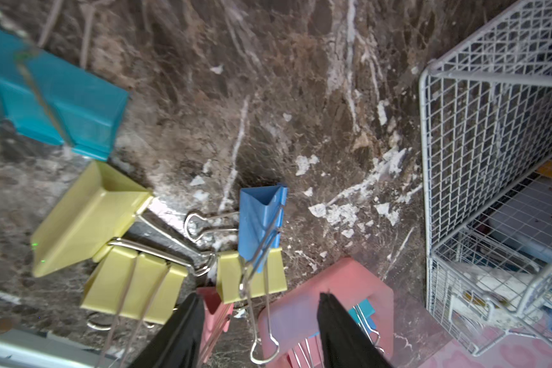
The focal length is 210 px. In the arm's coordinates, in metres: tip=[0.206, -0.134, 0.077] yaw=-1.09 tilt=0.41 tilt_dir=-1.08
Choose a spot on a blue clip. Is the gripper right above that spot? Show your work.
Blue clip: pixel (262, 201)
Spot straight below the gripper: (224, 220)
Gap right in the image ≈ 0.020 m
Gap up in the image ≈ 0.020 m
Image right, in the arm's axes = (cos(yaw), sin(yaw)) = (cos(-1.09), sin(-1.09)) = (0.462, -0.887)
Image up, in the arm's axes = (-sin(yaw), cos(yaw)) = (0.887, 0.462)
Move = gap right * image right + gap up * image up = 0.020 * (0.462, -0.887) + 0.020 * (0.887, 0.462) = (0.027, -0.009) m
New position = tip + move = (0.206, -0.134) + (0.027, -0.009) = (0.233, -0.143) m
Distance to move = sqrt(0.027^2 + (-0.009)^2) = 0.028 m
Lined up (within 0.02 m)? 0.028 >= 0.02, so no
